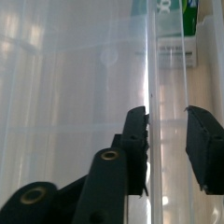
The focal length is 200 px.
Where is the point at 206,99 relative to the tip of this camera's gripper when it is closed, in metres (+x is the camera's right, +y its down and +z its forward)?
(0.096, -0.024, 0.141)

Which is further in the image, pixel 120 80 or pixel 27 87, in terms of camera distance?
pixel 27 87

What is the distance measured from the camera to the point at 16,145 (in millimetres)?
281

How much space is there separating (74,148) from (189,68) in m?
0.186

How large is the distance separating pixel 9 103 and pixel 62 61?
0.286 feet

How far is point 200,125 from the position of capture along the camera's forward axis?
81mm

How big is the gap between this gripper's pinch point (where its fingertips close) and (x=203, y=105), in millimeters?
169

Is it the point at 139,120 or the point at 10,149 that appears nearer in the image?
the point at 139,120

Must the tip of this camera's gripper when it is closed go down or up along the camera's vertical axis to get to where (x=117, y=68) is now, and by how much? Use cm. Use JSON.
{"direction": "up", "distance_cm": 6.0}

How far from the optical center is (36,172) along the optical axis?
273mm

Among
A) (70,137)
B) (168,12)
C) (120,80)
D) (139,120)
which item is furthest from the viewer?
(70,137)

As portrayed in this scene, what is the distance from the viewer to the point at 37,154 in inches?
10.90

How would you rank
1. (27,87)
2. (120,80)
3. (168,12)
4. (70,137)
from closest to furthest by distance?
(168,12) → (120,80) → (70,137) → (27,87)

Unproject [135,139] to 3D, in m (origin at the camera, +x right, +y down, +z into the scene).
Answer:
(0.009, 0.011, 0.077)

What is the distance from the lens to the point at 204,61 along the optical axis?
0.261m

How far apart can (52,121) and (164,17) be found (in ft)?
0.619

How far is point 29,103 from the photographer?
0.962ft

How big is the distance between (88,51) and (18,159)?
0.163 meters

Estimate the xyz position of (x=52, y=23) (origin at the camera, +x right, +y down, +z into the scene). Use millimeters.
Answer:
(-81, -125, 299)

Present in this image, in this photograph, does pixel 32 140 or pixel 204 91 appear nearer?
pixel 204 91

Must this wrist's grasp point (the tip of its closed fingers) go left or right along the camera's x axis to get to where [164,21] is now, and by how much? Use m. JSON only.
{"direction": "right", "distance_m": 0.029}

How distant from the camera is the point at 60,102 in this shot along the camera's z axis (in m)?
0.281

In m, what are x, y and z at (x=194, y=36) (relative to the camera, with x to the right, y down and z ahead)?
(0.090, -0.082, 0.209)

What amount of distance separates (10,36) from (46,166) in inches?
7.09

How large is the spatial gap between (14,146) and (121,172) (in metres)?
0.251

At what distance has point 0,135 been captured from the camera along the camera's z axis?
281mm

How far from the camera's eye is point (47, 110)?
11.26 inches
